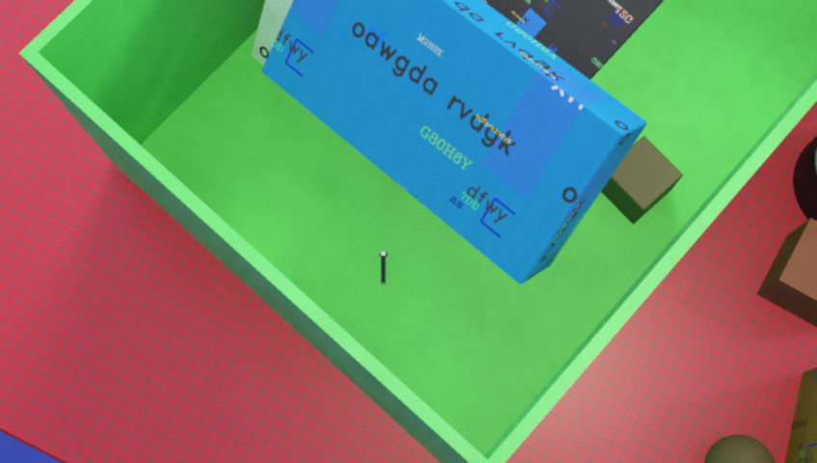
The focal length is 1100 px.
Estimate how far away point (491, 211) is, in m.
0.529
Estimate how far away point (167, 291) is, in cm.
67.5
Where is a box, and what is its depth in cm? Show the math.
Pixel: (460, 116)
Edge pixels: (389, 177), (506, 18)
Apparent size = sqrt((506 - 389)^2 + (177 - 18)^2) = 197 px
Physical size ≈ 9.7 cm
Depth = focal length * physical size / apparent size = 1100 * 9.7 / 197 = 54.2 cm
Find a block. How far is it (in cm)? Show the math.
Pixel: (641, 180)
Edge pixels: (614, 205), (664, 155)
Apparent size = sqrt((664 - 614)^2 + (205 - 155)^2) = 71 px
Physical size ≈ 4.3 cm
Depth = focal length * physical size / apparent size = 1100 * 4.3 / 71 = 66.6 cm
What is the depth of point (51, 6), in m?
0.723
